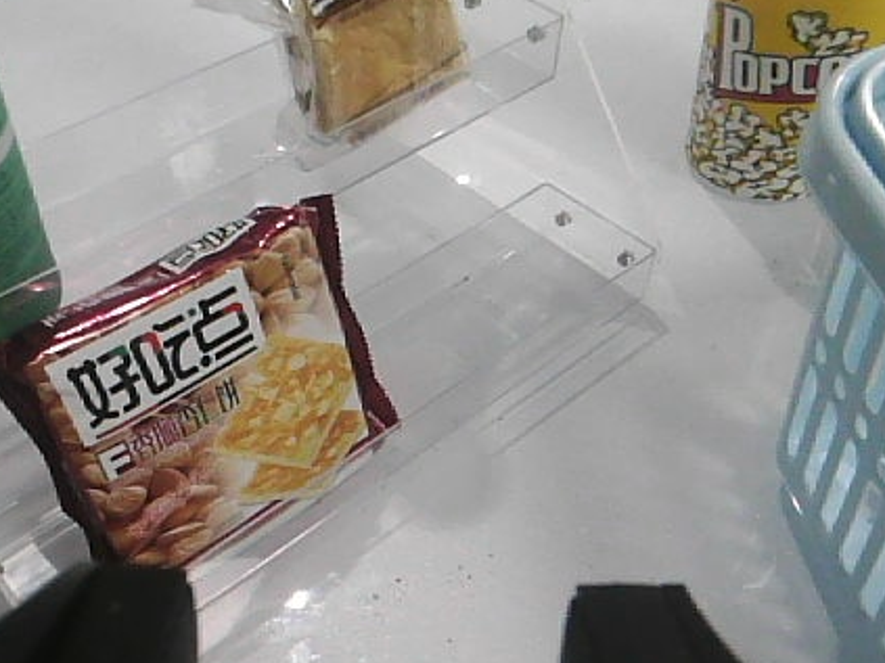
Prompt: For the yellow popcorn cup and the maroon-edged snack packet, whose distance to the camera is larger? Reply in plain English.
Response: The yellow popcorn cup sits farther back.

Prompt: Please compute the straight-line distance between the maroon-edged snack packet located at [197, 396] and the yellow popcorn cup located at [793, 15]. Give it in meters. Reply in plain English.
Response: My estimate is 0.348 meters.

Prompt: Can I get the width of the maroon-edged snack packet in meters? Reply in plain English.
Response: 0.134 meters wide.

